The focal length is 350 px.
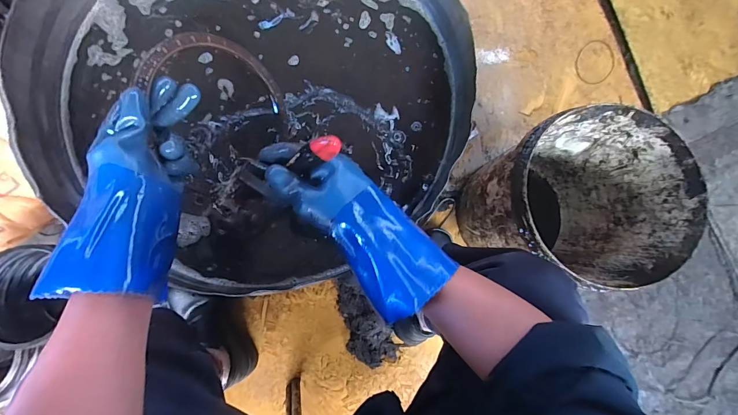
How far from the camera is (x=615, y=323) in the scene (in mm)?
768

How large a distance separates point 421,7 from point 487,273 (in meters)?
0.421

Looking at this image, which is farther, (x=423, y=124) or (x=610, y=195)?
(x=610, y=195)

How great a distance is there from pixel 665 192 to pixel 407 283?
0.552 meters

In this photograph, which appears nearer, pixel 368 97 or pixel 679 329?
pixel 368 97

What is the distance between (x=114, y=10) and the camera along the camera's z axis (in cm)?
48.2

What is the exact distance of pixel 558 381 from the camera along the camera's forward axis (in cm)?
26.5

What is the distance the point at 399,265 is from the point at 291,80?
1.107 ft

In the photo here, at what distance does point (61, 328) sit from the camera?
0.909 feet

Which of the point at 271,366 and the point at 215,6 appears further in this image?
the point at 271,366

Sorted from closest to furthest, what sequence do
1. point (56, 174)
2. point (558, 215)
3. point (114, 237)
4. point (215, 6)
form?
point (114, 237), point (56, 174), point (215, 6), point (558, 215)

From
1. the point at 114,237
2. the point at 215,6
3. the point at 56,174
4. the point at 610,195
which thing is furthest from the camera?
the point at 610,195

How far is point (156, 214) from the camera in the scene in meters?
0.321

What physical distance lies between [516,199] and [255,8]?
48.2cm

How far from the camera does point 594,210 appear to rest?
28.66 inches

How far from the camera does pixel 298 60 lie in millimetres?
515

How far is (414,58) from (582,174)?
46.5 centimetres

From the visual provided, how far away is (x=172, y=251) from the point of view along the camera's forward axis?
0.341 m

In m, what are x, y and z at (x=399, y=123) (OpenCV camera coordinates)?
(0.046, -0.126, 0.527)

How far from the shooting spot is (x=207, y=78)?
49.3cm

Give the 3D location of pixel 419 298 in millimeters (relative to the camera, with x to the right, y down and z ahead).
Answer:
(45, 82, 314)

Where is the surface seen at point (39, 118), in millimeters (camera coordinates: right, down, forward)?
(-393, -106, 417)

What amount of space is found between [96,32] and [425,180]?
1.635 feet
